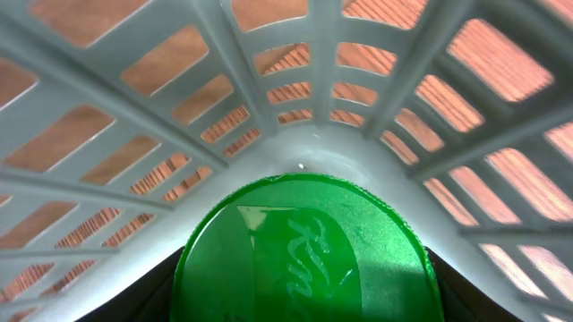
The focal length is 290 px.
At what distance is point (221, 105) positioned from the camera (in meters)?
0.111

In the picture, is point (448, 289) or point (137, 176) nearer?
point (448, 289)

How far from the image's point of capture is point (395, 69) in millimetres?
96

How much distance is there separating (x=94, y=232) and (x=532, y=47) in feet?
0.521

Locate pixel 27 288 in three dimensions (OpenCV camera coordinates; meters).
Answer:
(-0.111, 0.054, 0.123)

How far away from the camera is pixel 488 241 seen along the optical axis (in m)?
0.123

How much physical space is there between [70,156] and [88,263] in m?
0.082

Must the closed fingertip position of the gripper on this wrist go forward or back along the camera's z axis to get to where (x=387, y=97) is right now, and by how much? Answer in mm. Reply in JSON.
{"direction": "forward", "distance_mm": 18}

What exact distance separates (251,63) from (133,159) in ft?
0.177

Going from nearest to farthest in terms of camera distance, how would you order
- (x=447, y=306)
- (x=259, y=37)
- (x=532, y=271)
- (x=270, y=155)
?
(x=447, y=306) < (x=259, y=37) < (x=532, y=271) < (x=270, y=155)

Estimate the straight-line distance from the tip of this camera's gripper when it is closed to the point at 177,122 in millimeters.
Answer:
61

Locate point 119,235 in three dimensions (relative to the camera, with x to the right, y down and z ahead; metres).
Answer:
(-0.081, 0.035, 0.138)

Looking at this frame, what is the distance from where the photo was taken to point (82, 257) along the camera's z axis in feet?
0.432

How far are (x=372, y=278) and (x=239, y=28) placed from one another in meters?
0.075

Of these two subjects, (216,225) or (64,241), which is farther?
(64,241)

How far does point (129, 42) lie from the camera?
67mm

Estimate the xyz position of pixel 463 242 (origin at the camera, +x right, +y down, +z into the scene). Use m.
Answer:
(0.086, 0.040, 0.141)

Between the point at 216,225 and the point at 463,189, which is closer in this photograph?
the point at 216,225

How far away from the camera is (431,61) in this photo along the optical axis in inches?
3.30

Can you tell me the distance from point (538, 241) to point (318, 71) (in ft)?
0.316

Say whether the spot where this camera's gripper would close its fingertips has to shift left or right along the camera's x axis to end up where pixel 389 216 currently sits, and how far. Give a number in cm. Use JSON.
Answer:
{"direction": "right", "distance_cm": 2.5}

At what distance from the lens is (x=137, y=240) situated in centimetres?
15.2

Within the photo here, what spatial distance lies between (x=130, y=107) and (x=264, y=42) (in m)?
0.045

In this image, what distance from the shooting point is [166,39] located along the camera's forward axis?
0.073 m

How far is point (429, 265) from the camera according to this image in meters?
0.066

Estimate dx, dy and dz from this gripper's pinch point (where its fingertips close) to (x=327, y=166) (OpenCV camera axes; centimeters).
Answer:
(2.2, -3.1, 6.1)

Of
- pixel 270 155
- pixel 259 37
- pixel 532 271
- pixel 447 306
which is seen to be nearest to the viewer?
pixel 447 306
